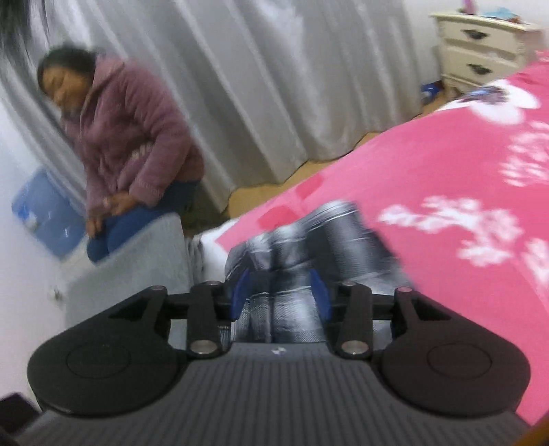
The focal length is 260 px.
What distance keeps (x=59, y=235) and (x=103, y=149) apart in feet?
1.78

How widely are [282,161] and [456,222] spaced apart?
1069 mm

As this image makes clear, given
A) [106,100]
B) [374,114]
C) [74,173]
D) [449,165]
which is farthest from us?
[374,114]

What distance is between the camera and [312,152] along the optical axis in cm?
128.5

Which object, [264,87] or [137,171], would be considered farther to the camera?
[264,87]

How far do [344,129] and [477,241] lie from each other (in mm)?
1130

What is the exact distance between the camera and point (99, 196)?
29.96 inches

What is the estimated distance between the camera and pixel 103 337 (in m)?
0.05

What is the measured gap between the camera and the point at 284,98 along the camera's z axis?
3.639 feet

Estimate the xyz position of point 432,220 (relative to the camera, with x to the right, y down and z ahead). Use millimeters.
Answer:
(154, 4, 225)

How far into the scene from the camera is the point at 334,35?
0.96 meters

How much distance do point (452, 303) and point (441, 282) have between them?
0.02m

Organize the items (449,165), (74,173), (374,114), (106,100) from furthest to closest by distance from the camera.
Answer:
1. (374,114)
2. (74,173)
3. (106,100)
4. (449,165)

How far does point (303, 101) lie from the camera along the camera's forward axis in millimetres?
1096

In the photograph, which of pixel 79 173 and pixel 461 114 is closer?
pixel 461 114

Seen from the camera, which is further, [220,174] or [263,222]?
[220,174]

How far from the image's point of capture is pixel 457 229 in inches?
8.09

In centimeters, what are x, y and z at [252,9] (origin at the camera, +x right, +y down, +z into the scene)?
(-10.6, -85.8, 81.4)

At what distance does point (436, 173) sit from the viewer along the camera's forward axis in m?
0.26

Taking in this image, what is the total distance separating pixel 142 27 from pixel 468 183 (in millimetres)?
1253

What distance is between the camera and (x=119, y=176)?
0.77 meters

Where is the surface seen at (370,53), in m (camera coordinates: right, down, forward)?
(0.438, -0.780, 0.996)

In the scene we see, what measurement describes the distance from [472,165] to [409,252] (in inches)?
5.95
